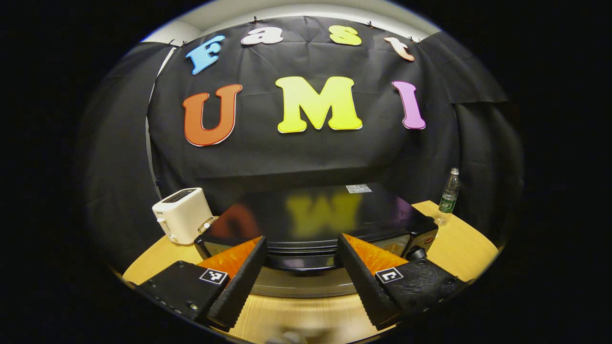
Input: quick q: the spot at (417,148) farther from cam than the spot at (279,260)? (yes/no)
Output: Yes
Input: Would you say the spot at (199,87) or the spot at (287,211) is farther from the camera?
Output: It's the spot at (199,87).
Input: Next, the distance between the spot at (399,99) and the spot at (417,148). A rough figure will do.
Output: Just about 11 inches.
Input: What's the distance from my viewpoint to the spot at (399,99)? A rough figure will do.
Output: About 21 inches.
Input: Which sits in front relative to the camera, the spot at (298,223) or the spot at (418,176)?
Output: The spot at (298,223), it seems.
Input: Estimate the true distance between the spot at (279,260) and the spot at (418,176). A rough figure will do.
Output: Approximately 29 inches.
